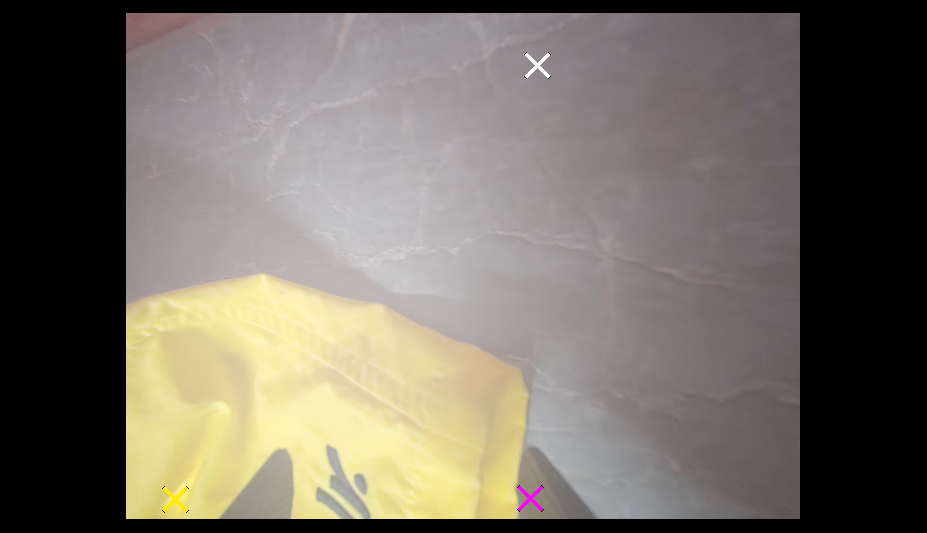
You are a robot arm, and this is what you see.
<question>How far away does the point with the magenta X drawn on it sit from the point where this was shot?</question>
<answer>3.6 inches</answer>
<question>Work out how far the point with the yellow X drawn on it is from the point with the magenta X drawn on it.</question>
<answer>6.4 inches</answer>
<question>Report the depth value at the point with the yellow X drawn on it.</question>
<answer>5.9 inches</answer>
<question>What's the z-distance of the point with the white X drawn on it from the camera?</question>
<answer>5.4 inches</answer>
